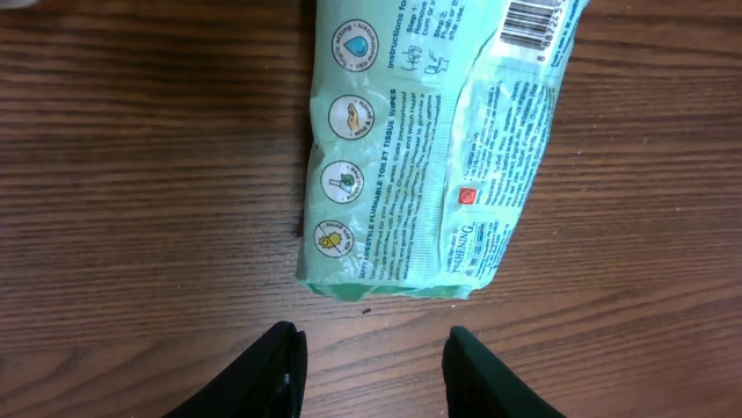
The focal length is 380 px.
[request] To find the barcode at (540, 16) in a copy of this photo flipped top-to-bottom, should you look on the left or right?
[reply] right
[request] If pixel rows were numbered from the bottom of the photo upward, which of the barcode at (540, 16) or the pack at (423, 151) would sit on a lower-numbered row?
[reply] the pack
[request] If I drag the pack at (423, 151) straight away from the barcode at (540, 16), which way does it move in the image, right or left?
[reply] left
[request] Which of the pack at (423, 151) or the barcode at (540, 16) has the larger y coordinate if y increases upward in the image?
[reply] the barcode
